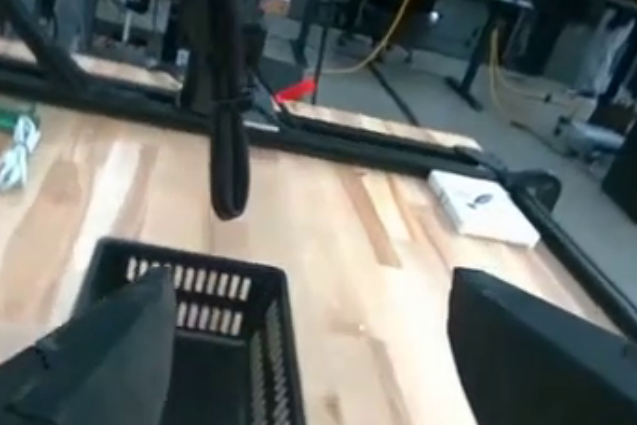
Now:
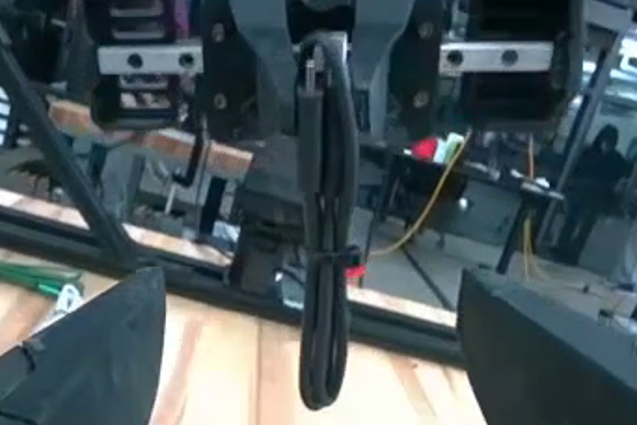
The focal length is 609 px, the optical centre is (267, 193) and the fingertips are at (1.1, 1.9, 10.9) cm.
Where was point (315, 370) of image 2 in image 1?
[222, 194]
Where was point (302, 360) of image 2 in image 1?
[213, 187]
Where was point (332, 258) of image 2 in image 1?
[229, 105]
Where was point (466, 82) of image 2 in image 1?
out of view
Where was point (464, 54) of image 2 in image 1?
out of view
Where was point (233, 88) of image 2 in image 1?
out of view
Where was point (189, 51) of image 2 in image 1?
out of view
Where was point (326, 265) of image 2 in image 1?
[225, 112]
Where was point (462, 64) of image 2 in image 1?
out of view
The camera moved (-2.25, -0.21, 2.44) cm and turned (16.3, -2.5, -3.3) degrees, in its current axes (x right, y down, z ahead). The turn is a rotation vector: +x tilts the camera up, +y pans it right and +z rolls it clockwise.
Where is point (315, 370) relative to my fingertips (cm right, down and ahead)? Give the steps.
Same point in image 1: (222, 194)
Lens distortion: small
Corrected for the turn = (222, 194) rotated by (-16.3, 2.5, 3.3) degrees = (242, 370)
Disparity in x = 242 − 315 = -73 px
Pixels from centre = 242 − 267 = -25 px
Depth = (focal length × move right − pixels from centre × move ahead) ÷ disparity = (609 × (-2.25) − (-25) × 2.44) ÷ (-73) = (-1370.25 − (-61)) ÷ (-73) = -1309.25 ÷ (-73) = 17.9 cm
Right of the camera = (x − centre x) × depth ÷ focal length = (315 − 267) × 17.9 ÷ 609 = 1.4 cm
Down from the camera = (y − centre y) × depth ÷ focal length = (370 − 193) × 17.9 ÷ 609 = 5.2 cm
Offset = (right, down, depth) − fingertips = (1.4, 5.2, 17.9) − (1.1, 1.9, 10.9) = (0.3, 3.3, 7.0) cm
Between the fingers? no
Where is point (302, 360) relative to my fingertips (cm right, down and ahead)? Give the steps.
Same point in image 1: (213, 187)
Lens distortion: small
Corrected for the turn = (213, 187) rotated by (-16.3, 2.5, 3.3) degrees = (234, 362)
Disparity in x = 234 − 302 = -68 px
Pixels from centre = 234 − 267 = -33 px
Depth = (focal length × move right − pixels from centre × move ahead) ÷ disparity = (609 × (-2.25) − (-33) × 2.44) ÷ (-68) = (-1370.25 − (-80.52)) ÷ (-68) = -1289.73 ÷ (-68) = 19.0 cm
Right of the camera = (x − centre x) × depth ÷ focal length = (302 − 267) × 19.0 ÷ 609 = 1.1 cm
Down from the camera = (y − centre y) × depth ÷ focal length = (360 − 193) × 19.0 ÷ 609 = 5.2 cm
Offset = (right, down, depth) − fingertips = (1.1, 5.2, 19.0) − (1.1, 1.9, 10.9) = (0.0, 3.3, 8.1) cm
Between the fingers? no
